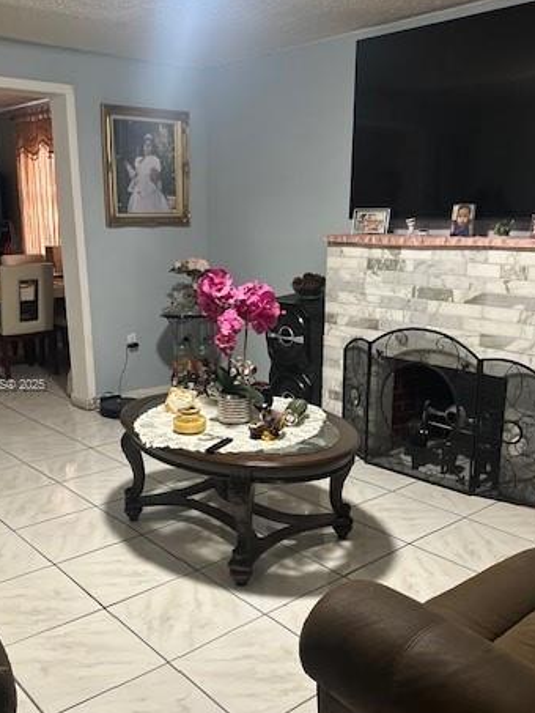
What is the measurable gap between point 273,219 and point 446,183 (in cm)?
146

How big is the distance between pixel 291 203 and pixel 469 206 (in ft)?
4.71

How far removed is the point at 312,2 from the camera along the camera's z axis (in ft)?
11.0

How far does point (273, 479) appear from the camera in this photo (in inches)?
94.4

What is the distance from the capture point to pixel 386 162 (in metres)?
3.84

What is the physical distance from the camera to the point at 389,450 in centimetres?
381

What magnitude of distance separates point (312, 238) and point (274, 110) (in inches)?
34.4

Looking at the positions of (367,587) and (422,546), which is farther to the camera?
(422,546)

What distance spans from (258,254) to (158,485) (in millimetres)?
2009

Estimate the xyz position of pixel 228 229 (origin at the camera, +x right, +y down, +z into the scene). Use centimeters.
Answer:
(-28, -92, 506)

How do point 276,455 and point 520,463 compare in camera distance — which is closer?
point 276,455

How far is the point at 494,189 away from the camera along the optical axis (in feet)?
11.1

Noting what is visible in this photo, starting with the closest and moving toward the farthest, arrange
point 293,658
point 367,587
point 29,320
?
point 367,587
point 293,658
point 29,320

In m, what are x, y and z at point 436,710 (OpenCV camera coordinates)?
(0.27, 0.57, 1.11)

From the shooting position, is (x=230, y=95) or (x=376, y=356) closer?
(x=376, y=356)

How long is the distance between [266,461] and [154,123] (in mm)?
3187

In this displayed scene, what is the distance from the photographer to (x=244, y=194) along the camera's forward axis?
193 inches

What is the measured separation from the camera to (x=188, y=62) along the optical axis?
15.7 feet

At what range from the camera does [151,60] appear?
467 cm

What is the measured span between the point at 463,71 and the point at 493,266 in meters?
0.96

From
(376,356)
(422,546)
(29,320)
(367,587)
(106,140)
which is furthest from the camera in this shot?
(29,320)

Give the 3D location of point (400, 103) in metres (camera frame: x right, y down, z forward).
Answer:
(0.69, -1.32, 3.73)

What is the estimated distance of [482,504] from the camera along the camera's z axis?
3.29 metres
